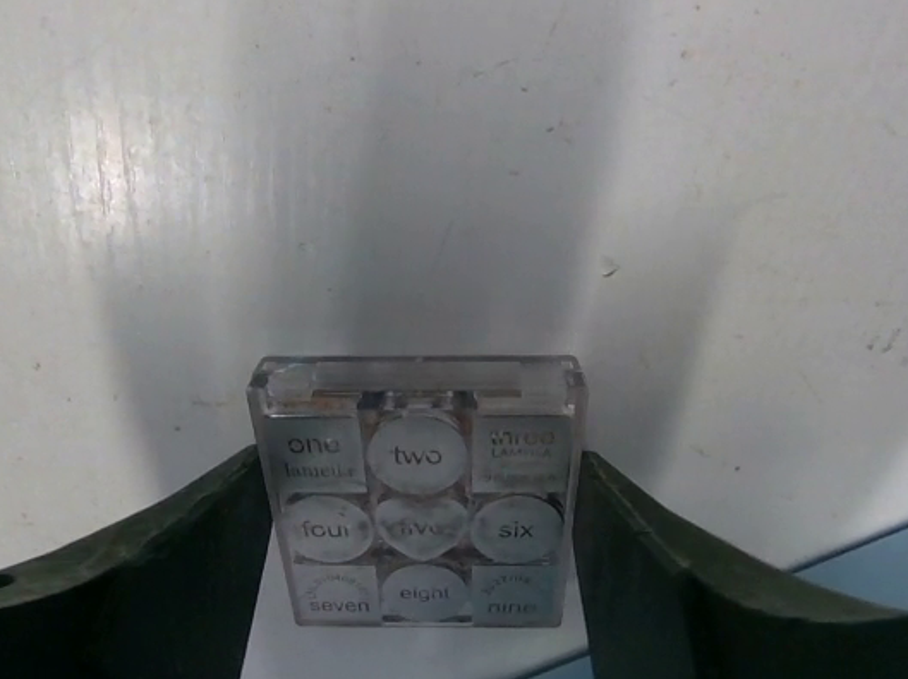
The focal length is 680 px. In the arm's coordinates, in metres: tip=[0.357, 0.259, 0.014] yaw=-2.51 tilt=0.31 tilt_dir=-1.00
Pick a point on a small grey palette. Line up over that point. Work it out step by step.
Small grey palette: at (423, 474)
Going straight down, the gripper lands at: (421, 465)
Offset right in the picture ≈ 0.001 m
Offset up in the picture ≈ 0.008 m
Picture right, in the arm's axes = (cos(yaw), sin(yaw)) = (cos(-2.51), sin(-2.51)) = (-0.807, -0.590)
Picture up, in the arm's axes = (-sin(yaw), cos(yaw)) = (0.590, -0.807)
Move = offset right × picture right + offset up × picture up = 0.001 × (-0.807, -0.590) + 0.008 × (0.590, -0.807) = (0.004, -0.007) m
Goal = tip + move = (0.357, 0.259) + (0.004, -0.007) = (0.361, 0.252) m
Length of the move = √(0.004² + (-0.007)²) = 0.008 m
Lined up before moving (within 0.02 m)? 0.008 < 0.02, so yes
